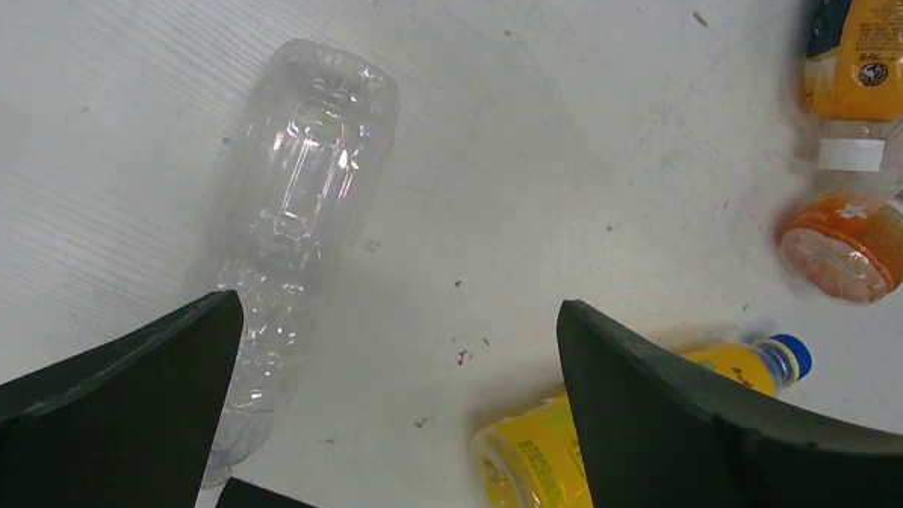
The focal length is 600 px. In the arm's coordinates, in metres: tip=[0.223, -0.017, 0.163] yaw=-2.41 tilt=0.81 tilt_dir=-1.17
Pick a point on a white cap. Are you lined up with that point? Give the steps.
White cap: pixel (847, 154)
Going straight down, the gripper lands at: (310, 237)
Offset right in the picture: about 0.304 m
Offset up in the picture: about 0.043 m
Picture right, in the arm's axes = (cos(yaw), sin(yaw)) = (cos(-2.41), sin(-2.41)) = (-0.744, -0.668)
Picture up, in the arm's axes = (-sin(yaw), cos(yaw)) = (0.668, -0.744)
Move = offset right * picture right + offset up * picture up = 0.304 * (-0.744, -0.668) + 0.043 * (0.668, -0.744) = (-0.197, -0.235) m
Target = tip + move = (0.223, -0.017) + (-0.197, -0.235) = (0.026, -0.252) m
Distance to move = sqrt((-0.197)^2 + (-0.235)^2) = 0.307 m
Lined up (within 0.02 m)? 0.307 >= 0.02, so no
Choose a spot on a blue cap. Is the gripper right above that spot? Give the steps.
Blue cap: pixel (787, 340)
Going straight down, the gripper lands at: (310, 237)
Offset right in the picture: about 0.294 m
Offset up in the picture: about -0.072 m
Picture right, in the arm's axes = (cos(yaw), sin(yaw)) = (cos(-2.41), sin(-2.41)) = (-0.744, -0.668)
Picture up, in the arm's axes = (-sin(yaw), cos(yaw)) = (0.668, -0.744)
Move = offset right * picture right + offset up * picture up = 0.294 * (-0.744, -0.668) + (-0.072) * (0.668, -0.744) = (-0.267, -0.143) m
Target = tip + move = (0.223, -0.017) + (-0.267, -0.143) = (-0.044, -0.160) m
Distance to move = sqrt((-0.267)^2 + (-0.143)^2) = 0.303 m
Lined up (within 0.02 m)? 0.303 >= 0.02, so no
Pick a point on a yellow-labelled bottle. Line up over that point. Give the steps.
Yellow-labelled bottle: pixel (528, 460)
Going straight down, the gripper lands at: (310, 237)
Offset right in the picture: about 0.095 m
Offset up in the picture: about -0.104 m
Picture right, in the arm's axes = (cos(yaw), sin(yaw)) = (cos(-2.41), sin(-2.41)) = (-0.744, -0.668)
Picture up, in the arm's axes = (-sin(yaw), cos(yaw)) = (0.668, -0.744)
Move = offset right * picture right + offset up * picture up = 0.095 * (-0.744, -0.668) + (-0.104) * (0.668, -0.744) = (-0.140, 0.014) m
Target = tip + move = (0.223, -0.017) + (-0.140, 0.014) = (0.083, -0.003) m
Distance to move = sqrt((-0.140)^2 + 0.014^2) = 0.141 m
Lined up already (within 0.02 m)? 0.141 >= 0.02, so no
